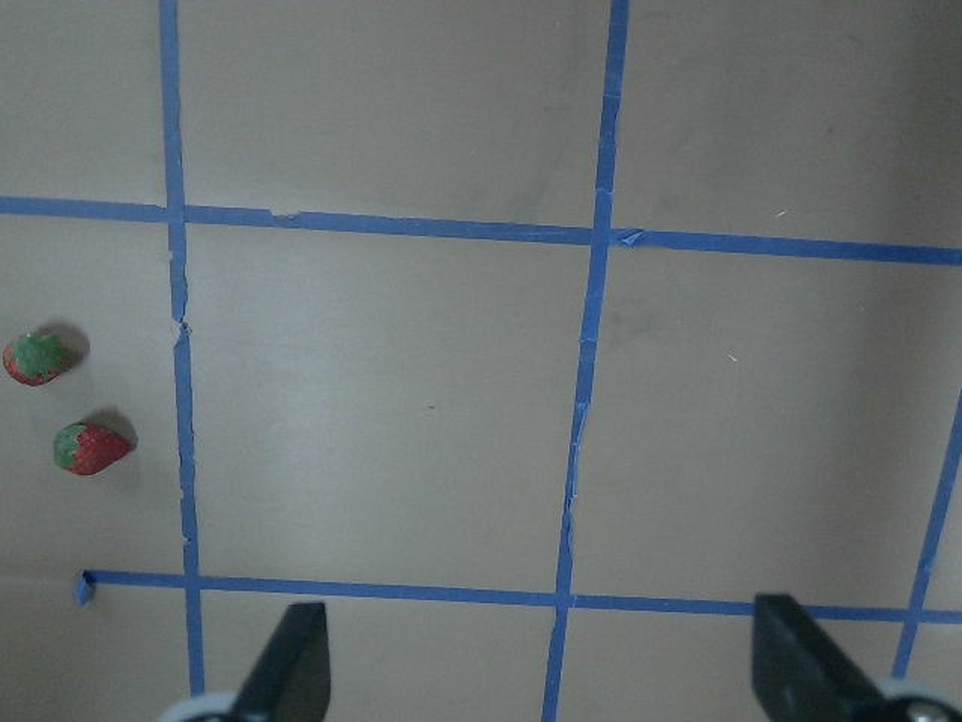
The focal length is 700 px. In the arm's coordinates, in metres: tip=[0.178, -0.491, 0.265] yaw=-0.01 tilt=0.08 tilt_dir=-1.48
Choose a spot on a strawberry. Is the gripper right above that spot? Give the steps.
Strawberry: pixel (84, 447)
Spot straight below the gripper: (503, 377)
Error right in the picture ~ -0.243 m
Error up in the picture ~ -0.030 m
Picture right, in the arm's axes = (cos(yaw), sin(yaw)) = (cos(-0.01), sin(-0.01)) = (1.000, -0.010)
Picture up, in the arm's axes = (-sin(yaw), cos(yaw)) = (0.010, 1.000)
Move = error right * picture right + error up * picture up = -0.243 * (1.000, -0.010) + (-0.030) * (0.010, 1.000) = (-0.243, -0.028) m
Target = tip + move = (0.178, -0.491) + (-0.243, -0.028) = (-0.065, -0.519) m
Distance to move = sqrt((-0.243)**2 + (-0.028)**2) = 0.245 m
Lined up (within 0.02 m)? 0.245 >= 0.02, so no
